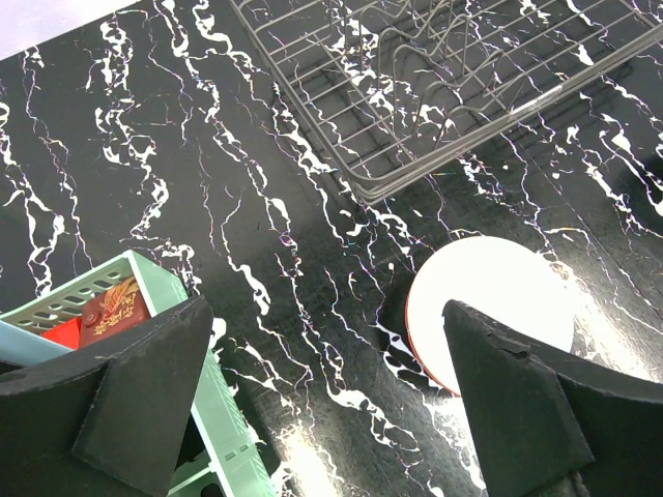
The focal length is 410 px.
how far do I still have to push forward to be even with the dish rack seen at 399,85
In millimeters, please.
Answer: 340 mm
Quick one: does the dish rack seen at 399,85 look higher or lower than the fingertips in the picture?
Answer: higher
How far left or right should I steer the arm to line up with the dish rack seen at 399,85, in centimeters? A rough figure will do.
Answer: 7 cm to the right
